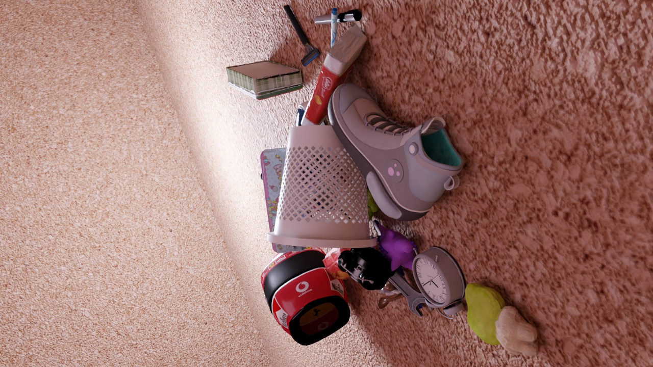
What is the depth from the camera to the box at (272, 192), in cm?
95.4
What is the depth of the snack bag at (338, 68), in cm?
81.8
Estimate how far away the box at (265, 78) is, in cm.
106.1
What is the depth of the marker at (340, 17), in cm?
78.5
